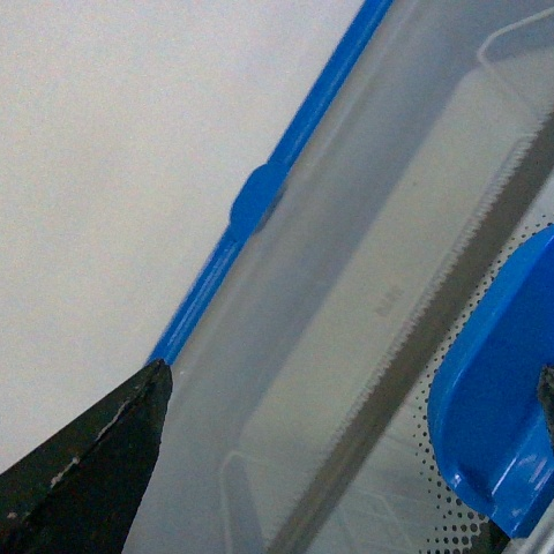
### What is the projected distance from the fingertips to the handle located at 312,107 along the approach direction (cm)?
38.4 centimeters

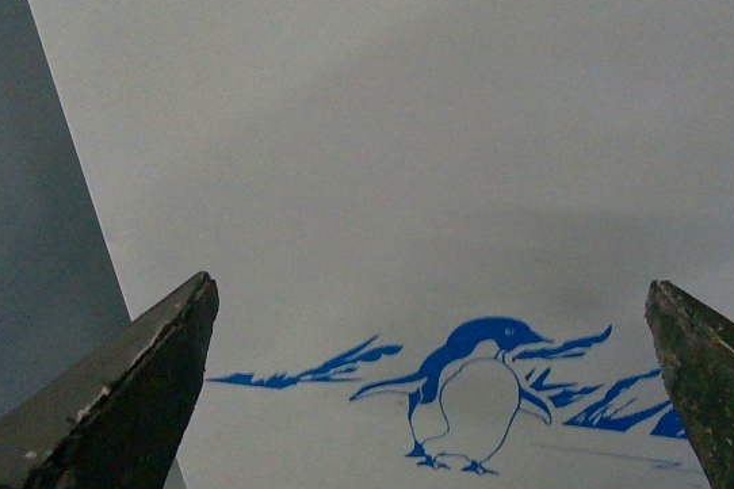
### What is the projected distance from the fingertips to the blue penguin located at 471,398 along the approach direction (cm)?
9.9 centimeters

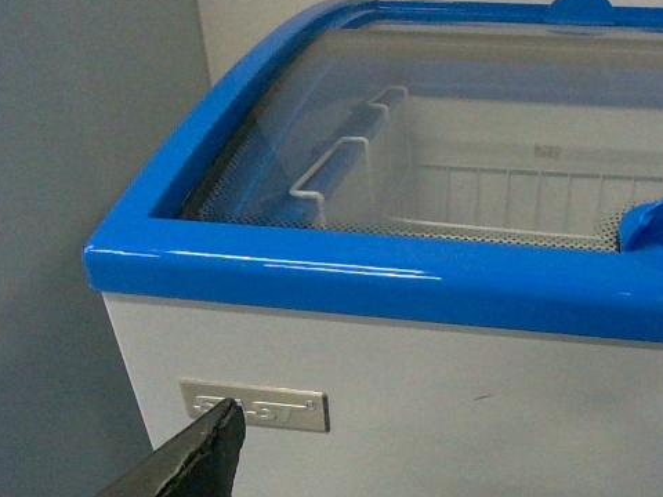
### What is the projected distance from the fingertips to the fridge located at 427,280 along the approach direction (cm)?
11.3 centimeters

